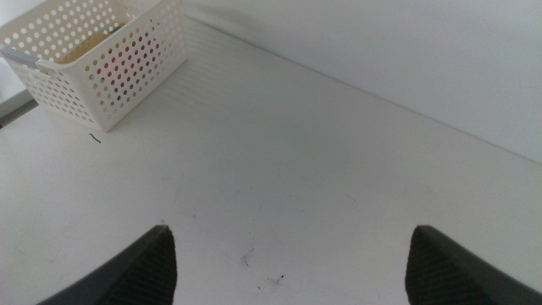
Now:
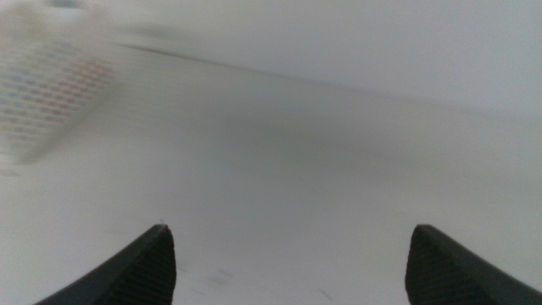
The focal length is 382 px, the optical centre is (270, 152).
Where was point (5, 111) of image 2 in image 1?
[93, 86]
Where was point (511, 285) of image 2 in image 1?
on the gripper
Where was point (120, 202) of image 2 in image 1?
[186, 185]
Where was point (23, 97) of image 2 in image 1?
[108, 73]
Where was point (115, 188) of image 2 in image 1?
[182, 171]
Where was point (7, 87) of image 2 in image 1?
[97, 66]
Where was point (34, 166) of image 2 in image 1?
[112, 136]
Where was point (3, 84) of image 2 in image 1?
[95, 63]
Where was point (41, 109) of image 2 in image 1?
[120, 83]
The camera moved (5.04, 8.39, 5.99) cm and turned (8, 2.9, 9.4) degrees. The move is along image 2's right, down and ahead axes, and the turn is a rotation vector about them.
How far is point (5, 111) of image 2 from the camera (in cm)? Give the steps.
Match in image 1: (93, 86)
Lens distortion: small
Without the rotation = (93, 86) rotated by (-8, -2.9, -9.4) degrees = (66, 170)
Disparity in x = 66 - 5 = 61 px
Pixels from centre = 66 - 270 = -204 px
Depth = (focal length × move right - pixels from centre × move ahead) / disparity = (382 × 5.04 - (-204) × 5.99) / 61 = (1925.28 - (-1221.96)) / 61 = 3147.24 / 61 = 51.6 cm
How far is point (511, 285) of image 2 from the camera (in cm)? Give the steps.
Match in image 1: it moves with the camera, so can't triangulate
Depth by eye ≈ 8.2 cm
